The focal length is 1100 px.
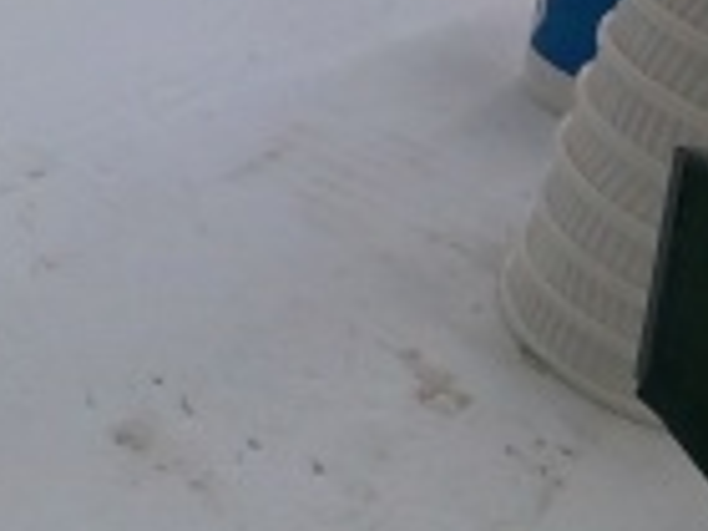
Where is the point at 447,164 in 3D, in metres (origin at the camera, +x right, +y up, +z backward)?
(0.028, 0.033, -0.363)

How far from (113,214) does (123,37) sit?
11.4 cm

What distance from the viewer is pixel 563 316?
0.911 ft

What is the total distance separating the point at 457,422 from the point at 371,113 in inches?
5.90

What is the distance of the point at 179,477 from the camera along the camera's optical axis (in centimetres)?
22.2

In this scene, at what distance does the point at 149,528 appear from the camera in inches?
8.24

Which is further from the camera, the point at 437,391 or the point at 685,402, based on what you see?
the point at 437,391

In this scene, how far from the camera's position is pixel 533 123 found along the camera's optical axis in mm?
404

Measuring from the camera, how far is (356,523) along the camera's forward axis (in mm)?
226

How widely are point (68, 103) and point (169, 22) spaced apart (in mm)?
81

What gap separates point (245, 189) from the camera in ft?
1.044

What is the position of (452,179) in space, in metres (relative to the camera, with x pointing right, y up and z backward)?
(0.029, 0.027, -0.355)

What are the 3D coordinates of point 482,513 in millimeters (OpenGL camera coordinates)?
(25, -51, -239)

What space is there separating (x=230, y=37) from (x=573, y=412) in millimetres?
199

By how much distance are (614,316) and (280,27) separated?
0.204 meters

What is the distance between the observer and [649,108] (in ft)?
0.826

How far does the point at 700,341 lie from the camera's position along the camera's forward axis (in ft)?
0.348

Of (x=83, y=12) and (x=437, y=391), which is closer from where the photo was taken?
(x=437, y=391)

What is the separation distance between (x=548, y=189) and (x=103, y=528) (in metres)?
0.140

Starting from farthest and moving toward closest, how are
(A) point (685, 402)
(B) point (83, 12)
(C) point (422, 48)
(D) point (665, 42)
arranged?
(C) point (422, 48)
(B) point (83, 12)
(D) point (665, 42)
(A) point (685, 402)

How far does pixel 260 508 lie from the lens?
221mm

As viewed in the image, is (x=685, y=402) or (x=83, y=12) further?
(x=83, y=12)

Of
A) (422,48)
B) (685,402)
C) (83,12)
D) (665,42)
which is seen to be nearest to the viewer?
(685,402)
